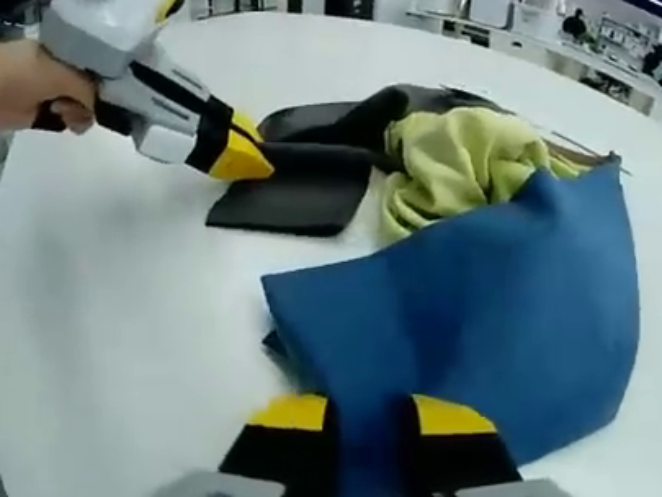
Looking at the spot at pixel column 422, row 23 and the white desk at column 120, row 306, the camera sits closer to the white desk at column 120, row 306.
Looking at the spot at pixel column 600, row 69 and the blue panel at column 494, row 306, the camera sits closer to the blue panel at column 494, row 306.
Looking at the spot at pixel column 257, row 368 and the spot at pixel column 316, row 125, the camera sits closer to the spot at pixel column 257, row 368.
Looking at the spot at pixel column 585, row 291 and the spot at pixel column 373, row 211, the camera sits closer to the spot at pixel column 585, row 291.
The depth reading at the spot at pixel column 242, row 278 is 16.8 centimeters.
